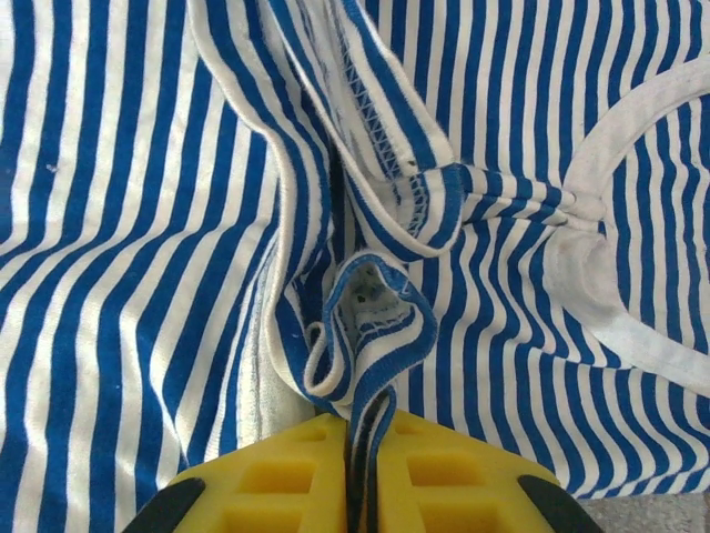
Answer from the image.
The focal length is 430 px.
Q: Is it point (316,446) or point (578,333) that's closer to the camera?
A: Point (316,446) is nearer.
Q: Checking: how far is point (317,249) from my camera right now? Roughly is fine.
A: That's 4 inches.
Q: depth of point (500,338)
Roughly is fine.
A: It's 5 inches away.
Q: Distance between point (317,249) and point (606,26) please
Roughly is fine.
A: The distance is about 5 inches.
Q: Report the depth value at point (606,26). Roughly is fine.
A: Approximately 6 inches.
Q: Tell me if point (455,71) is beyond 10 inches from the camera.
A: no
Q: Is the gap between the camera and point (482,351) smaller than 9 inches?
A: yes
